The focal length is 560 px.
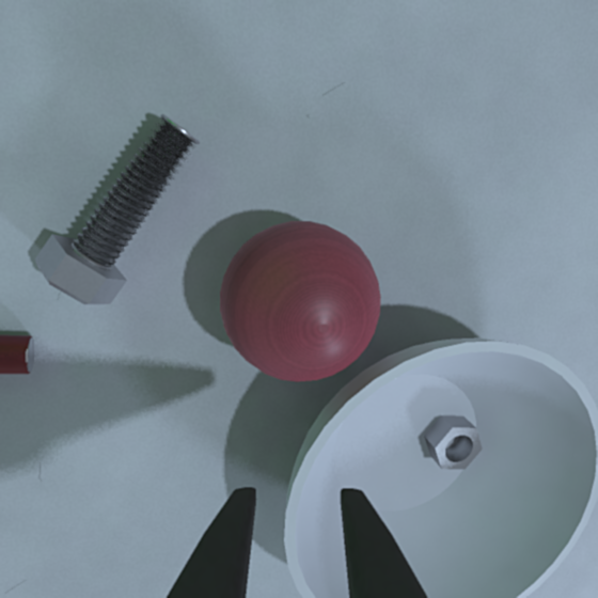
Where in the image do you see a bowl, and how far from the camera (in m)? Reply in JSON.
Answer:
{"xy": [451, 512], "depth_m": 0.203}

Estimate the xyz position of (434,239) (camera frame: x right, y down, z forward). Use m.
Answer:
(0.043, -0.019, 0.178)

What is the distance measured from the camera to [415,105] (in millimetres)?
164

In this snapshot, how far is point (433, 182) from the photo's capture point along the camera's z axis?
0.565 feet

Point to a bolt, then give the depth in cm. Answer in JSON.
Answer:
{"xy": [114, 222], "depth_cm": 13.8}

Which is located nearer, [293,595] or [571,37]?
[571,37]

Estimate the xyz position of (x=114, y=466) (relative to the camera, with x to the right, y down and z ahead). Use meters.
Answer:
(-0.057, 0.052, 0.173)

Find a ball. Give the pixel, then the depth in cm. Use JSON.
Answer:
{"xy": [300, 301], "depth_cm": 12.8}

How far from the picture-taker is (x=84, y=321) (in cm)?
15.8

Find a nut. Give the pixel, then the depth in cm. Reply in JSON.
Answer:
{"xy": [459, 449], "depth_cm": 19.6}

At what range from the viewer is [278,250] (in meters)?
0.13

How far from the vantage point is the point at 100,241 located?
0.457ft

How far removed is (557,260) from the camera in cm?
19.2

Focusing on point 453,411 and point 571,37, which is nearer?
point 571,37

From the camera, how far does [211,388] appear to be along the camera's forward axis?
0.17m

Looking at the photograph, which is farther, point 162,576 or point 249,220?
point 162,576

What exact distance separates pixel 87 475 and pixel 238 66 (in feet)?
0.42

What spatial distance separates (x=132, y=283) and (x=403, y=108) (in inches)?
3.68

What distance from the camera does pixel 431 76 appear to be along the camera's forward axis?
16.2 cm

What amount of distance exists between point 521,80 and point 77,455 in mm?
177

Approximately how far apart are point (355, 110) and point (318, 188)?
2.4 cm
